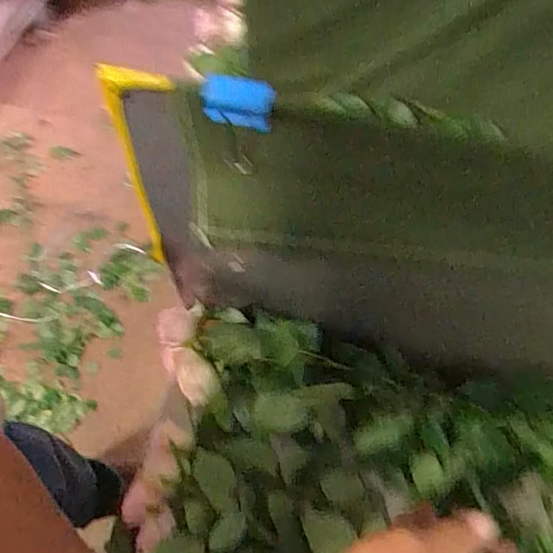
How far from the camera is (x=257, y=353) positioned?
50.2 cm

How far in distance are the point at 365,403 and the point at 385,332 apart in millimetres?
77

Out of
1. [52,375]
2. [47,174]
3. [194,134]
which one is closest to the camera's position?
[194,134]

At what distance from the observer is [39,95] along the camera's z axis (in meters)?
1.444

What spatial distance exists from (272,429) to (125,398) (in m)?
0.836

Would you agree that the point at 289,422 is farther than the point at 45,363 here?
No

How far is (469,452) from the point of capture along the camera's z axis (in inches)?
20.90

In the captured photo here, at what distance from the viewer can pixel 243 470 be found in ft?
1.607

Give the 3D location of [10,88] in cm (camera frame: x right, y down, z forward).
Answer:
(-81.2, -57.6, 146.7)

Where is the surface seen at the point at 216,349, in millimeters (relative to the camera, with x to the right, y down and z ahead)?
(-62, 75, 513)

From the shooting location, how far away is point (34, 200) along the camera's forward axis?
1385mm

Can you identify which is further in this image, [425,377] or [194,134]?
[425,377]

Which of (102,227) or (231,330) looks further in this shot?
(102,227)

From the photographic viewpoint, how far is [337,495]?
1.721ft

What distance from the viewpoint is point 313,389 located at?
0.501 metres

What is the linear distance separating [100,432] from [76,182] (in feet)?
2.292

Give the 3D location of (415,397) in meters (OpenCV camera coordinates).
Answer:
(0.140, 0.122, 0.514)

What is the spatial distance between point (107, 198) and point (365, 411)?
1.148 m

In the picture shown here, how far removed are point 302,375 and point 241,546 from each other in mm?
164

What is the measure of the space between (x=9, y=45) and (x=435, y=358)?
148.6 cm

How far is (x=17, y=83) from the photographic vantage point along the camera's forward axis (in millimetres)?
1458

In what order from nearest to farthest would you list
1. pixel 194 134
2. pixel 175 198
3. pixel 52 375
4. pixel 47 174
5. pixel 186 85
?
pixel 186 85 → pixel 194 134 → pixel 175 198 → pixel 52 375 → pixel 47 174

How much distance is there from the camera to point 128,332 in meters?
1.319
